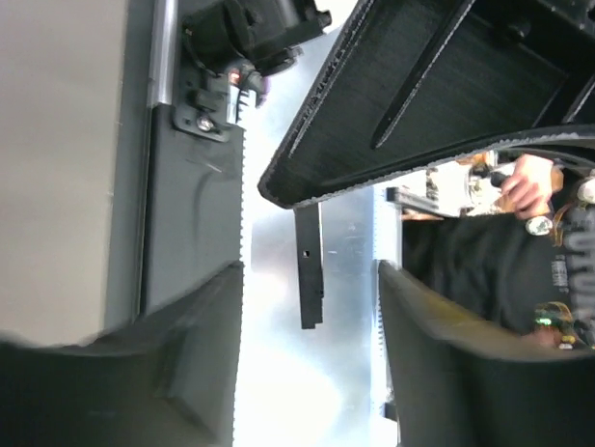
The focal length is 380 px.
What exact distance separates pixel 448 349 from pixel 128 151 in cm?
34.5

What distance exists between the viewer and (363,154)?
0.11m

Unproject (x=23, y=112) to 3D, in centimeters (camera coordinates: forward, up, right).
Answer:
(27.8, 8.2, -20.2)

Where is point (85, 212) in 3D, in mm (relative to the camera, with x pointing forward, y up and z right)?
(311, 9, -174)

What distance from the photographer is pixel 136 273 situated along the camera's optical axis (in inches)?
13.77

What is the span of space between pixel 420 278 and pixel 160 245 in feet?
2.64

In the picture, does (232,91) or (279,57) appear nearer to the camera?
(279,57)

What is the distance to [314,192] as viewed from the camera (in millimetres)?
113

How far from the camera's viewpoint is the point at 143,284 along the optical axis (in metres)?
0.35

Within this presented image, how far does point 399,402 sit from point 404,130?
0.08 m

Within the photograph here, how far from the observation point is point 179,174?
0.38 meters

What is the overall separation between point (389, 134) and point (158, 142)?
30.9 centimetres

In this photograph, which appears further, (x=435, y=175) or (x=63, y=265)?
(x=435, y=175)

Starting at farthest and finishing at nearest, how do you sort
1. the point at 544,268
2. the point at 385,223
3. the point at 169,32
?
the point at 544,268 > the point at 385,223 > the point at 169,32

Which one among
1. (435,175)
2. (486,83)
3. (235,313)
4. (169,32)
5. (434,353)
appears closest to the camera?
(434,353)

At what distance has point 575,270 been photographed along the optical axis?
81.0 centimetres

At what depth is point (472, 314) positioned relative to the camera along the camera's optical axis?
921 mm

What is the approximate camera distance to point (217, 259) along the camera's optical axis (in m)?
0.41

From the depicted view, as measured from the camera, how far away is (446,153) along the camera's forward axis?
0.10m

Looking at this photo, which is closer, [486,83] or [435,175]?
[486,83]

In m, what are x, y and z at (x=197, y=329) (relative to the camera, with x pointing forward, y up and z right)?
(0.091, -0.026, -0.024)

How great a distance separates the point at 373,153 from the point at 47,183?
28.0 centimetres
